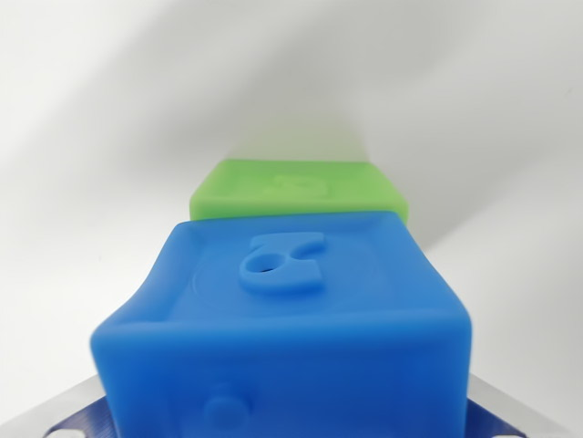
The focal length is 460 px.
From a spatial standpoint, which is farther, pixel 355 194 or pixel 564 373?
pixel 564 373

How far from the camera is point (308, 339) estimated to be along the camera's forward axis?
0.069 metres

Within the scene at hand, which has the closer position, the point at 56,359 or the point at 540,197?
the point at 540,197

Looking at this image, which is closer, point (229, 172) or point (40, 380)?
point (229, 172)

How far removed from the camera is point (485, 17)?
0.149 m

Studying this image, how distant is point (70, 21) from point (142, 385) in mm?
129

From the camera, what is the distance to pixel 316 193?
125 mm

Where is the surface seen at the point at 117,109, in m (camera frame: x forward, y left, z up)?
(0.158, 0.062, 0.038)

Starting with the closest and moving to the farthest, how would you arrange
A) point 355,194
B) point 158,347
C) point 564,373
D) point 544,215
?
point 158,347, point 355,194, point 544,215, point 564,373

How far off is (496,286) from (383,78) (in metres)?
0.089

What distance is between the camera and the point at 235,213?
0.372 feet

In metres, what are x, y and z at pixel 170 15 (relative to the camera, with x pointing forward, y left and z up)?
(0.149, 0.041, 0.066)

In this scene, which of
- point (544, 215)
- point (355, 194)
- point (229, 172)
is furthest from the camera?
point (544, 215)

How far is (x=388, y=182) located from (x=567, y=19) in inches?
3.09

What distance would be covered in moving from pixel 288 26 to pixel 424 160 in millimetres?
64

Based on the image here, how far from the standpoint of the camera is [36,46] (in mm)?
152

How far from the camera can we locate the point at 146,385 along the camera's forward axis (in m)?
0.072

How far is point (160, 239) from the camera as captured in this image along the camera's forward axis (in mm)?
172

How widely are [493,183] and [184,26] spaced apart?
11.8cm

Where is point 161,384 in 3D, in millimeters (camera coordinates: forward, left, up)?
(71, 21, -25)

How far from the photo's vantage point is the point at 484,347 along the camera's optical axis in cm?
18.6

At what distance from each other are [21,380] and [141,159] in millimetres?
110

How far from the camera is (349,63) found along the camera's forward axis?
0.503 feet
